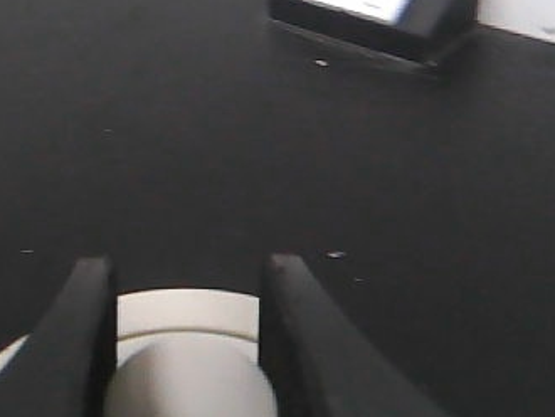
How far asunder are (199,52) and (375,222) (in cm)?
23.8

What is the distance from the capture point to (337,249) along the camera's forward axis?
1.563 ft

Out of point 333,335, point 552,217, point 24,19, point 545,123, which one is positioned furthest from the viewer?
point 24,19

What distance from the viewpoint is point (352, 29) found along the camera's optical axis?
0.65m

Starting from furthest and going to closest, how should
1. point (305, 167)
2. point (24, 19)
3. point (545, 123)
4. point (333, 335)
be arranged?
point (24, 19)
point (545, 123)
point (305, 167)
point (333, 335)

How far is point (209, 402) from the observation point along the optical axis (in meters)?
0.10

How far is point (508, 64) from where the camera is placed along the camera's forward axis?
634 millimetres

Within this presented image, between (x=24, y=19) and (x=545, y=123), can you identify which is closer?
(x=545, y=123)

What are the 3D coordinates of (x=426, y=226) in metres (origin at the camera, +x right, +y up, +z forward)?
(0.084, -0.009, 0.493)

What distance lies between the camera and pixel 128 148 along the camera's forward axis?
1.803 feet

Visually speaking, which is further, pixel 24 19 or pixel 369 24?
pixel 24 19

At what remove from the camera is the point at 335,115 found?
58.3 centimetres

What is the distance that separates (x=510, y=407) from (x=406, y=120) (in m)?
0.23

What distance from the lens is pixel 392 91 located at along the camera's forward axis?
606 millimetres

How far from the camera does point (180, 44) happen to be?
0.67 metres

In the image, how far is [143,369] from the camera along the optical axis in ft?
0.35

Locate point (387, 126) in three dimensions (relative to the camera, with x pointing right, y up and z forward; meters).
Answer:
(0.074, 0.056, 0.572)

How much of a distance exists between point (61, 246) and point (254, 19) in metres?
0.31

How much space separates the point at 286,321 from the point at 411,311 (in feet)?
1.14

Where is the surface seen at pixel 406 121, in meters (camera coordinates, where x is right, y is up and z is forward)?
(0.087, 0.059, 0.578)

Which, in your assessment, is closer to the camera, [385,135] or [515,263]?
[515,263]

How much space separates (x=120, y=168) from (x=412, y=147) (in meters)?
0.19
